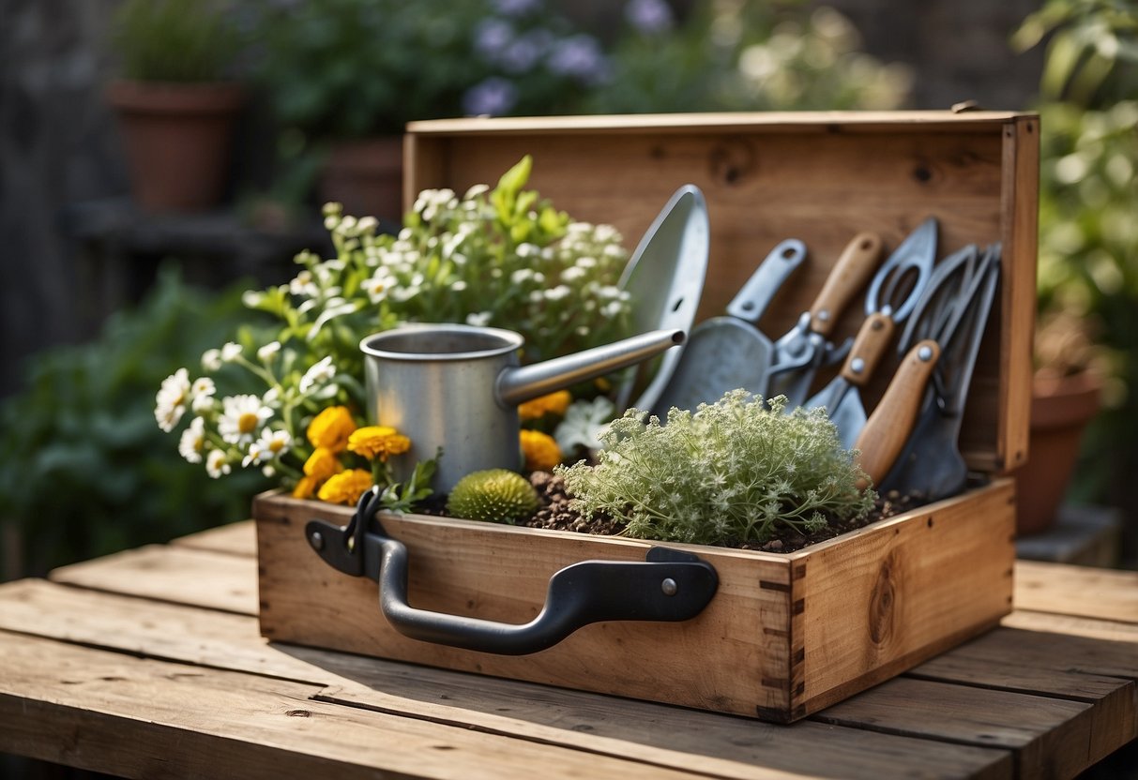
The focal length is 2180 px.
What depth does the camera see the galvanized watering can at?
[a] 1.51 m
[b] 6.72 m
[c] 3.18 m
a
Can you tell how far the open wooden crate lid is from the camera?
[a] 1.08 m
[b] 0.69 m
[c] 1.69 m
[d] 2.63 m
c
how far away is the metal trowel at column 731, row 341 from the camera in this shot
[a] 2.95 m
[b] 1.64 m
b
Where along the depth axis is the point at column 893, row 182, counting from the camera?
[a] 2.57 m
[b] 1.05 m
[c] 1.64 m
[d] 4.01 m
c
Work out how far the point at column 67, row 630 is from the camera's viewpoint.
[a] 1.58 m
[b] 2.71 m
a
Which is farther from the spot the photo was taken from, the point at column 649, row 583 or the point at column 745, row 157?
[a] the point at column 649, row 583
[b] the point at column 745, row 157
b
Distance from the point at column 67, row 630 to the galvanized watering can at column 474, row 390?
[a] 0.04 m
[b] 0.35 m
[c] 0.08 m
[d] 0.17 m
b
